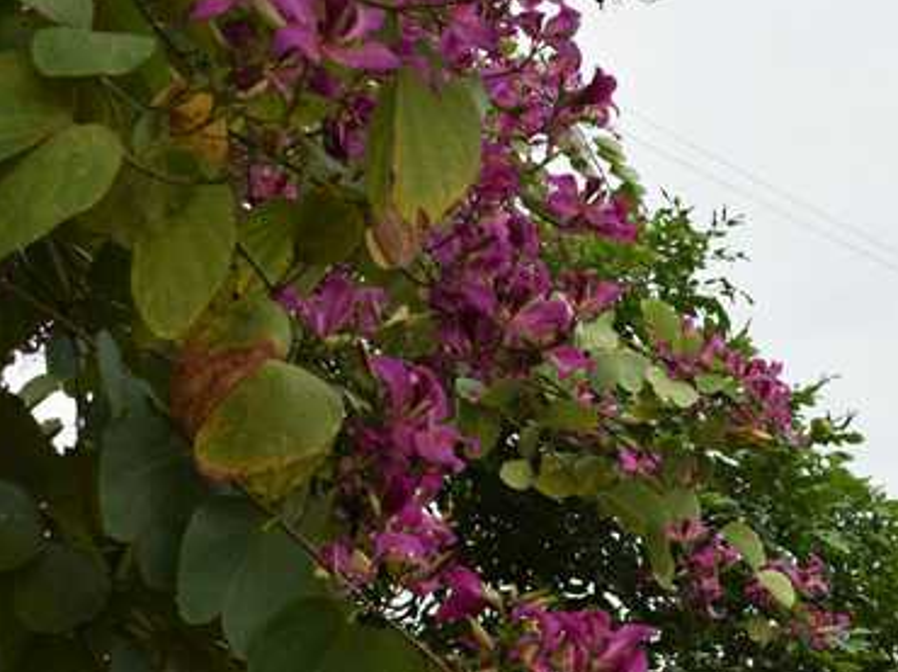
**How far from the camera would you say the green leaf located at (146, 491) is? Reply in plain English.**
The camera is separated from the green leaf located at (146, 491) by 4.4 feet.

